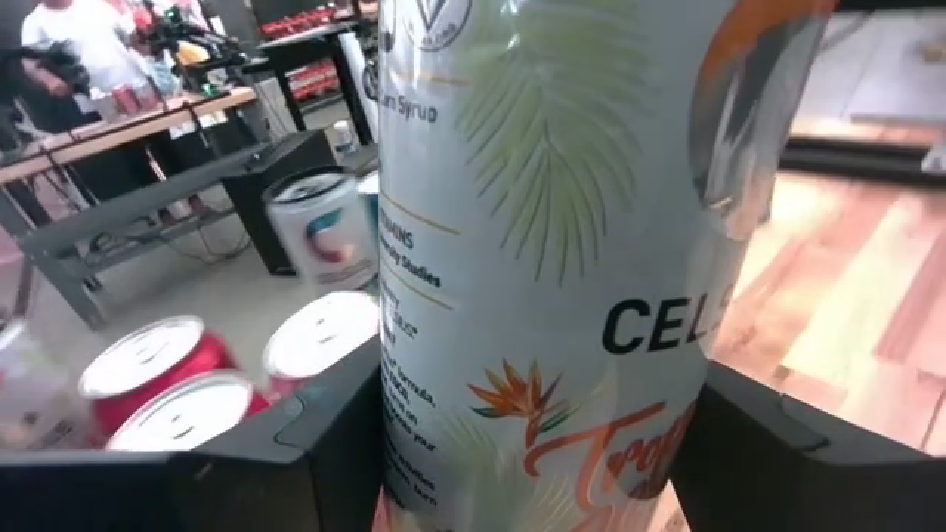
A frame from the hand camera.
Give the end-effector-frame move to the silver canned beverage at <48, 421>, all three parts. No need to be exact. The end effector reaches the silver canned beverage at <48, 421> with its fingertips after moving 219 millimetres left, 93 millimetres down and 94 millimetres forward.
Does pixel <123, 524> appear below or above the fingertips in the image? Pixel <123, 524> appears below the fingertips in the image.
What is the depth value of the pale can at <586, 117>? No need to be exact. Relative to the camera, the pale can at <586, 117> sits at a depth of 48 millimetres.
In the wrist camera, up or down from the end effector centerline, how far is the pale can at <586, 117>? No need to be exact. In the gripper's own frame, the pale can at <586, 117>'s up/down displacement from the approach line is 53 millimetres up.
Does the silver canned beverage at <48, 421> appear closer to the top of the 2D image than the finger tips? No.
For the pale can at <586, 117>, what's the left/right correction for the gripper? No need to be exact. Measured left/right from the fingertips, the pale can at <586, 117> sits 1 millimetre right.
